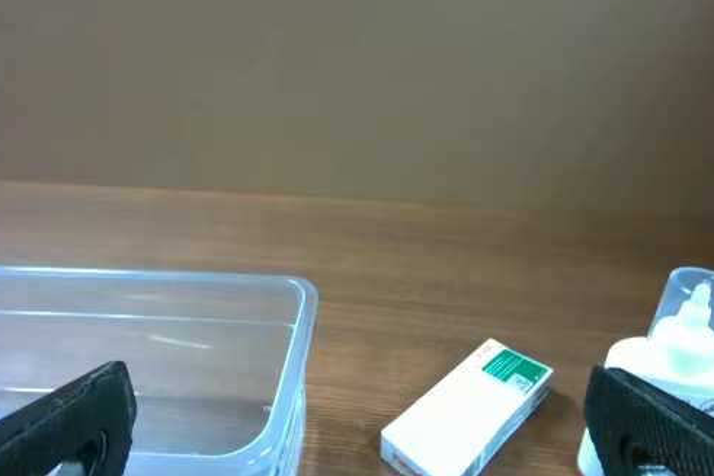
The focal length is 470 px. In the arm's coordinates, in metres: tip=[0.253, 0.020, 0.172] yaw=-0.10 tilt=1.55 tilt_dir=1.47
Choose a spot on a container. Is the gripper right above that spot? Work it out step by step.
Container: pixel (16, 326)
Spot straight below the gripper: below the image
Gap right in the image ≈ -0.243 m
Gap up in the image ≈ 0.183 m
Image right, in the arm's axes = (cos(yaw), sin(yaw)) = (cos(-0.10), sin(-0.10)) = (0.995, -0.100)
Image up, in the arm's axes = (-sin(yaw), cos(yaw)) = (0.100, 0.995)
Move = gap right × image right + gap up × image up = -0.243 × (0.995, -0.100) + 0.183 × (0.100, 0.995) = (-0.223, 0.206) m
Goal = tip + move = (0.253, 0.020) + (-0.223, 0.206) = (0.030, 0.226) m
Length of the move = √((-0.223)² + 0.206²) = 0.304 m
Lined up (within 0.02 m)? 0.304 ≥ 0.02, so no
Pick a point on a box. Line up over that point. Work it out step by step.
Box: pixel (445, 435)
Spot straight below the gripper: below the image
Gap right in the image ≈ 0.044 m
Gap up in the image ≈ 0.122 m
Image right, in the arm's axes = (cos(yaw), sin(yaw)) = (cos(-0.10), sin(-0.10)) = (0.995, -0.100)
Image up, in the arm's axes = (-sin(yaw), cos(yaw)) = (0.100, 0.995)
Move = gap right × image right + gap up × image up = 0.044 × (0.995, -0.100) + 0.122 × (0.100, 0.995) = (0.056, 0.117) m
Goal = tip + move = (0.253, 0.020) + (0.056, 0.117) = (0.309, 0.137) m
Length of the move = √(0.056² + 0.117²) = 0.130 m
Lined up before moving (within 0.02 m)? 0.130 ≥ 0.02, so no
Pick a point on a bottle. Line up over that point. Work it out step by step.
Bottle: pixel (675, 358)
Spot straight below the gripper: below the image
Gap right in the image ≈ 0.145 m
Gap up in the image ≈ 0.102 m
Image right, in the arm's axes = (cos(yaw), sin(yaw)) = (cos(-0.10), sin(-0.10)) = (0.995, -0.100)
Image up, in the arm's axes = (-sin(yaw), cos(yaw)) = (0.100, 0.995)
Move = gap right × image right + gap up × image up = 0.145 × (0.995, -0.100) + 0.102 × (0.100, 0.995) = (0.154, 0.087) m
Goal = tip + move = (0.253, 0.020) + (0.154, 0.087) = (0.407, 0.107) m
Length of the move = √(0.154² + 0.087²) = 0.177 m
Lined up before moving (within 0.02 m)? 0.177 ≥ 0.02, so no
